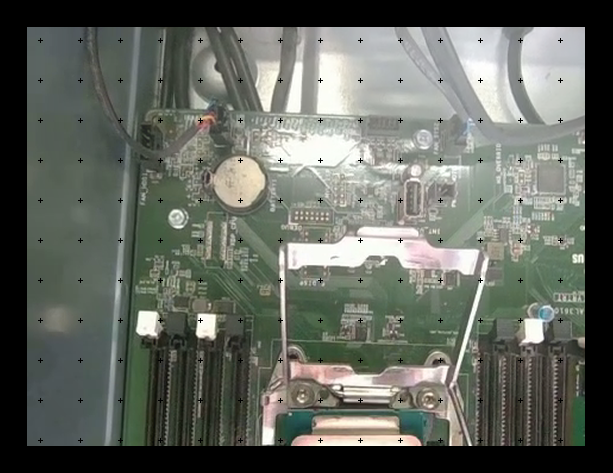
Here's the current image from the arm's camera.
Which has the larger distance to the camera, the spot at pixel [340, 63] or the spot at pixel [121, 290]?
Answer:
The spot at pixel [340, 63].
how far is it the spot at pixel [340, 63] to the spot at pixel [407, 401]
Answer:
143 mm.
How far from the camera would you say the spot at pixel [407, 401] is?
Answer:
167 mm.
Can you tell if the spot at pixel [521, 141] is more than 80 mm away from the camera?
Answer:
Yes.
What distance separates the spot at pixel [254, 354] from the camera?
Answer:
178 mm.
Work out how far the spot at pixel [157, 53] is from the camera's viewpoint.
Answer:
207 mm.
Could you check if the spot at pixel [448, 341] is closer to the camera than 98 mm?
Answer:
No.
